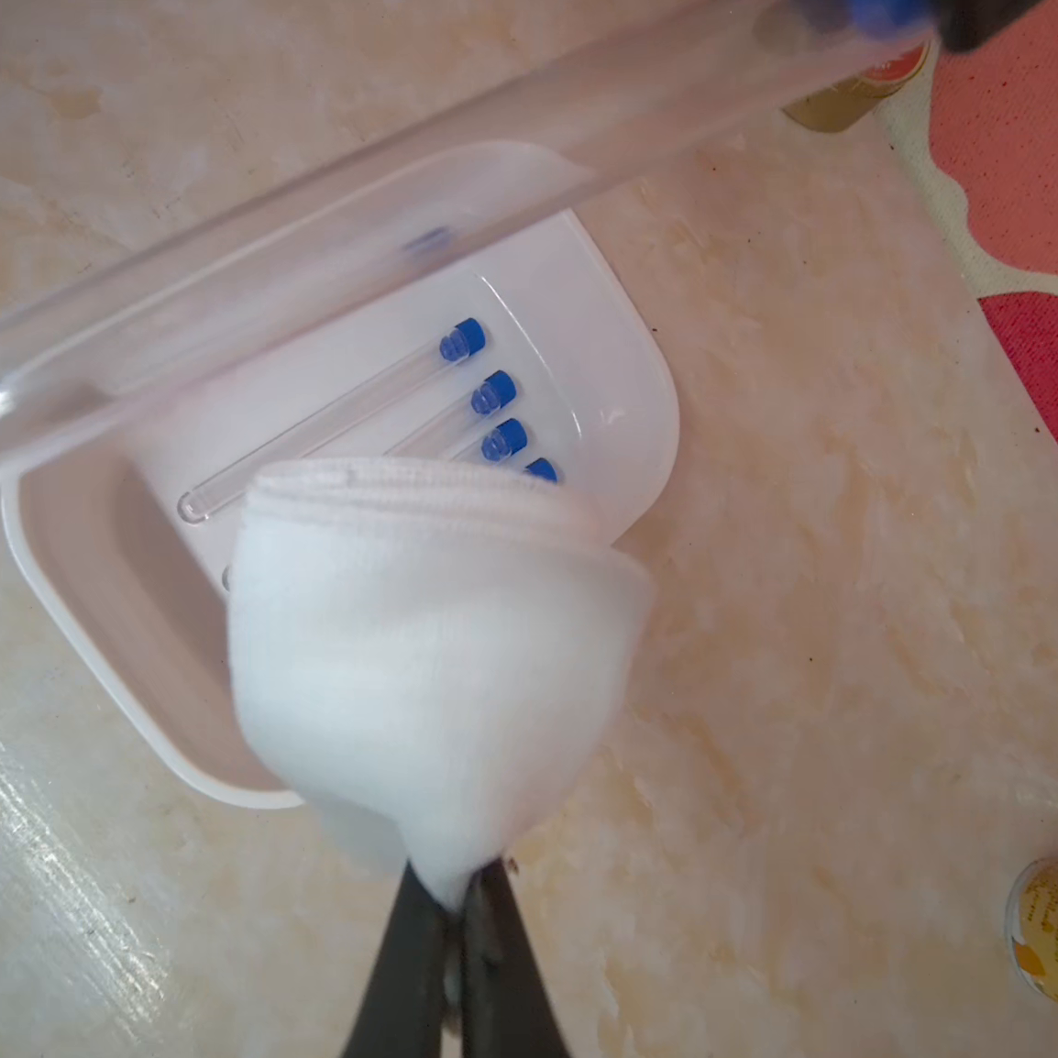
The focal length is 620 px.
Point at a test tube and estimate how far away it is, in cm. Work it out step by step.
Location: (426, 364)
Edge pixels: (179, 515), (482, 328)
Size in the image = √((482 - 179)² + (515 - 328)²) = 356 px
Actual size ≈ 16.5 cm
Depth = focal length · actual size / size in the image = 620 · 16.5 / 356 = 28.7 cm
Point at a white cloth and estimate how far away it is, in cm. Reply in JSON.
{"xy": [378, 539], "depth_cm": 8.4}
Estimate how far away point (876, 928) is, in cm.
35.4
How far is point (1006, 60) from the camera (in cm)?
37.6
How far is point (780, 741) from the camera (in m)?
0.347
